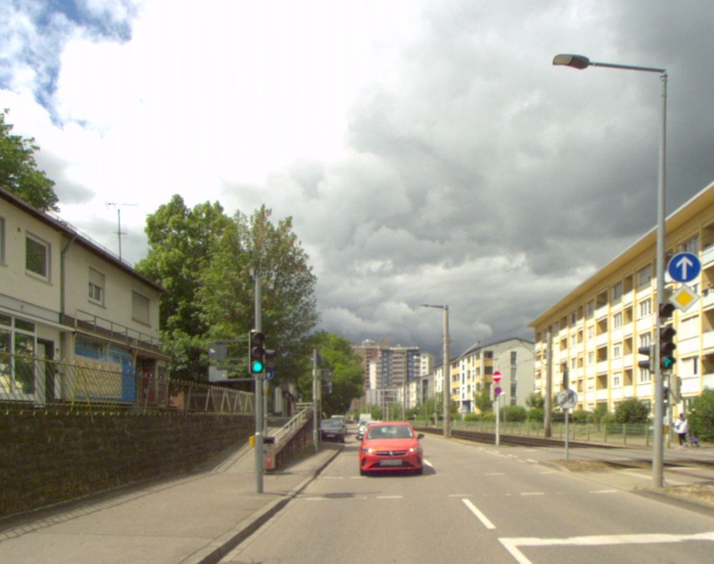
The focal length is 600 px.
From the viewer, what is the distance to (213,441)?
1896cm

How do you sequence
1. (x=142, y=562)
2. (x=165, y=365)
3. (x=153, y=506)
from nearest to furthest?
(x=142, y=562), (x=153, y=506), (x=165, y=365)

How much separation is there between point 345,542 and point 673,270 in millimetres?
8344

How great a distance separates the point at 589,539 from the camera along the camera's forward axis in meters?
7.28

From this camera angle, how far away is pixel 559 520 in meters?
8.74

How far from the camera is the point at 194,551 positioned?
22.0ft

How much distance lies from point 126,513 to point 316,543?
370 cm

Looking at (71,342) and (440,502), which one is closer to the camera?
(440,502)

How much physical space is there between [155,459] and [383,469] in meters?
5.56

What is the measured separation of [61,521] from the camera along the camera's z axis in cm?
856

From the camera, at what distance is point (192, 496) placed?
1151 cm

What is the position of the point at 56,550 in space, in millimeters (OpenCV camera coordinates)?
(-3564, 3149, 6714)

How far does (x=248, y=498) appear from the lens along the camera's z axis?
37.7 ft

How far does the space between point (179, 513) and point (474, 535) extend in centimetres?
492

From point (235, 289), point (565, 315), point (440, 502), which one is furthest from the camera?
point (565, 315)

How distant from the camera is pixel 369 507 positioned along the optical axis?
10.5 m

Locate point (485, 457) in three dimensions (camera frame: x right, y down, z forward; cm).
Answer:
(516, 694, 2269)

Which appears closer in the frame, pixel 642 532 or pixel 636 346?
pixel 642 532

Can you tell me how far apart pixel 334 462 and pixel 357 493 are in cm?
918

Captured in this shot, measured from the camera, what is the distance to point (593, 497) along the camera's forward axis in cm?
1100

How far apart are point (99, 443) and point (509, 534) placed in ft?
26.2

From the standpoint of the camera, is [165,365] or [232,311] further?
[165,365]

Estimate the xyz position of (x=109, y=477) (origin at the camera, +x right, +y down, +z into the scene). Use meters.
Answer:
(-4.85, 3.83, 11.42)
